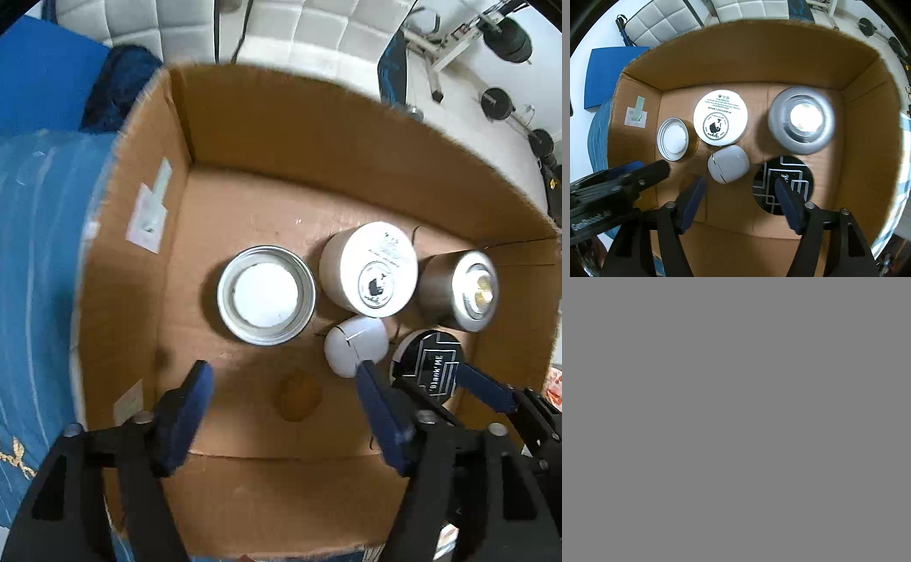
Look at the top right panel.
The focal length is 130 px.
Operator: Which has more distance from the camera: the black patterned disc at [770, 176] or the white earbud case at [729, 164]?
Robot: The white earbud case, I'd say.
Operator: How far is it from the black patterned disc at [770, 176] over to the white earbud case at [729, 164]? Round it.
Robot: Straight line: 2 in.
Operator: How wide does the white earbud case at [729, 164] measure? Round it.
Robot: 2 in wide.
